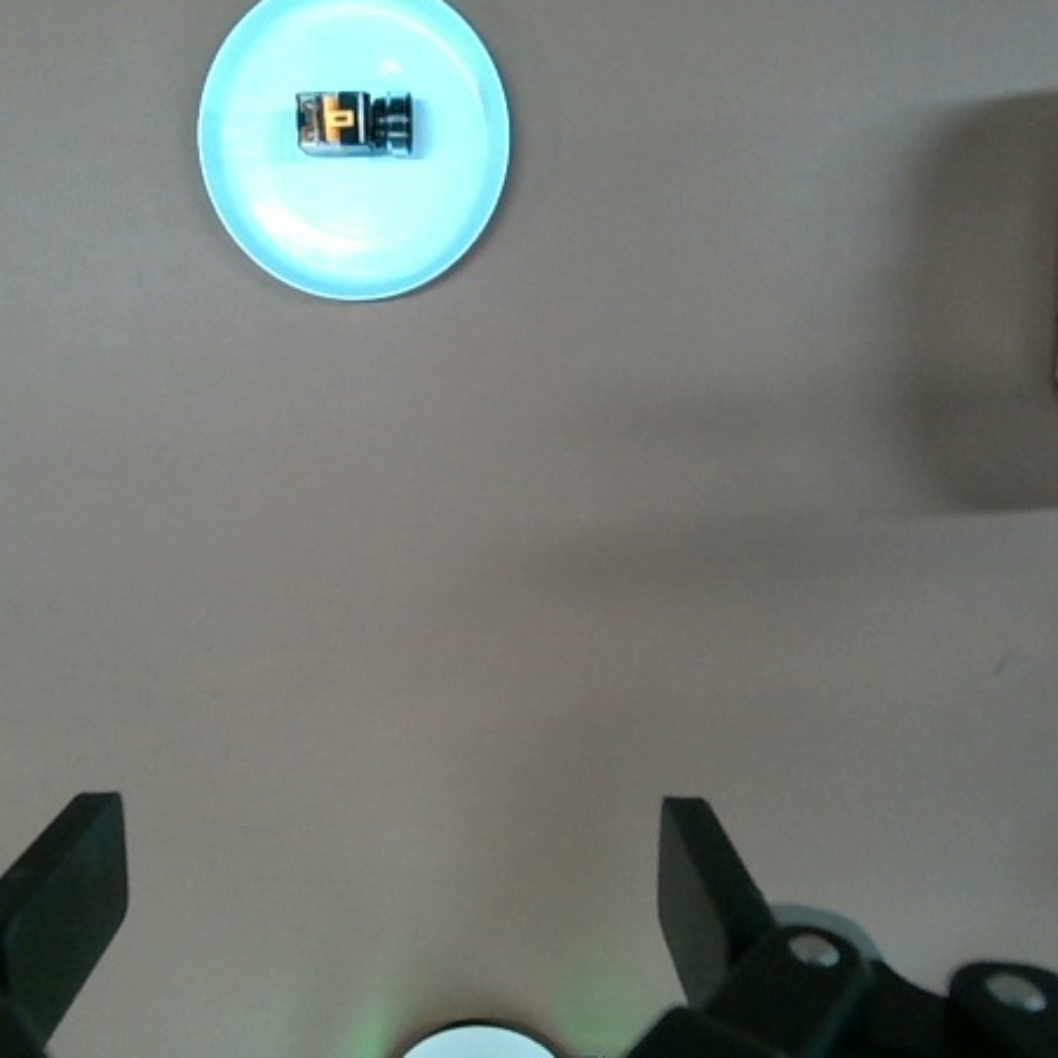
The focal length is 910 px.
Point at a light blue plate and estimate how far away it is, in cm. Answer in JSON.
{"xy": [376, 226], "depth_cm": 56.0}
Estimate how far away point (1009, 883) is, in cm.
65.0
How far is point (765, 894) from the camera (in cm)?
65.6
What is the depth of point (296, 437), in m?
0.593
